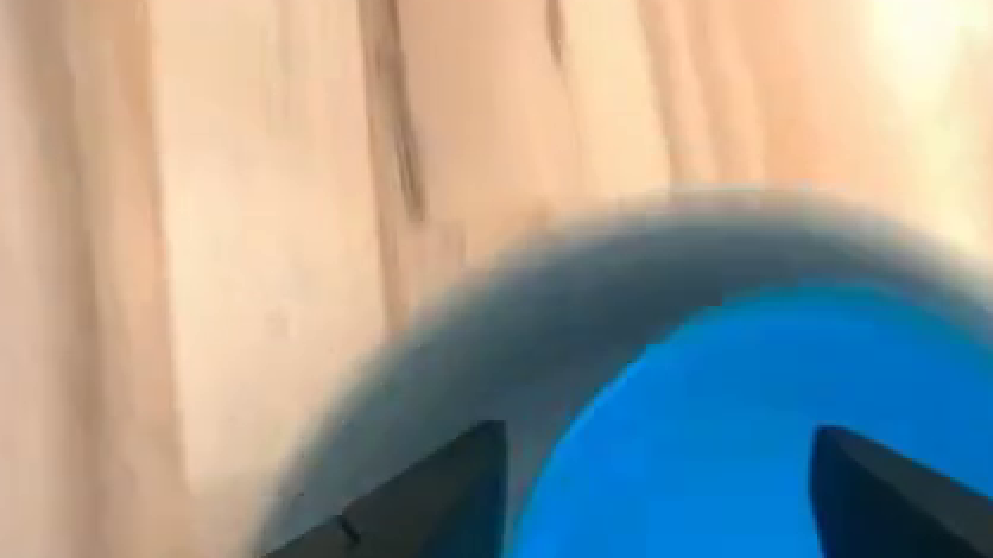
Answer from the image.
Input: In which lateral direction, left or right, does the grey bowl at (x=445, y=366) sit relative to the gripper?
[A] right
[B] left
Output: [B] left
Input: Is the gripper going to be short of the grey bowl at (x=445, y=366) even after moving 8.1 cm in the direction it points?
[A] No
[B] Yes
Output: [A] No
